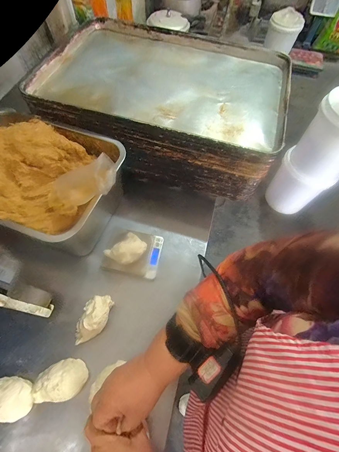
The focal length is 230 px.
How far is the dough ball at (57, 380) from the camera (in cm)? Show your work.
Endpoints: (32, 397), (87, 368)
Actual size: about 10.9 cm
Size in the image = sqrt((87 - 32)^2 + (397 - 368)^2) = 62 px
Distance from the camera = focal length * actual size / size in the image = 230 * 10.9 / 62 = 40.4 cm
